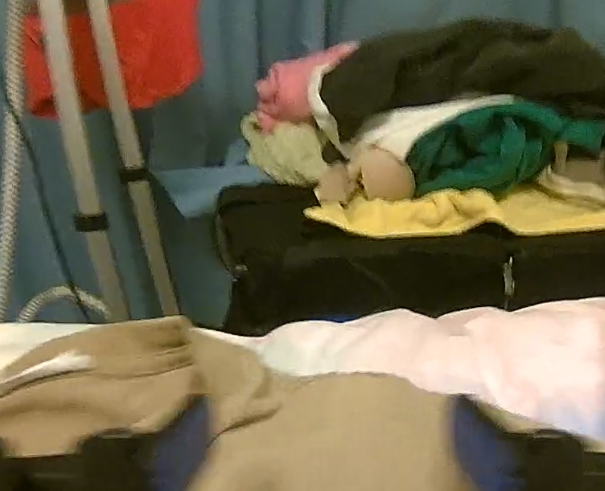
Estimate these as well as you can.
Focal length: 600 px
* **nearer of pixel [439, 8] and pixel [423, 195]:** pixel [423, 195]
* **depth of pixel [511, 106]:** 30.6 in
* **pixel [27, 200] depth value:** 52.3 in
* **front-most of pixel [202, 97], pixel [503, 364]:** pixel [503, 364]
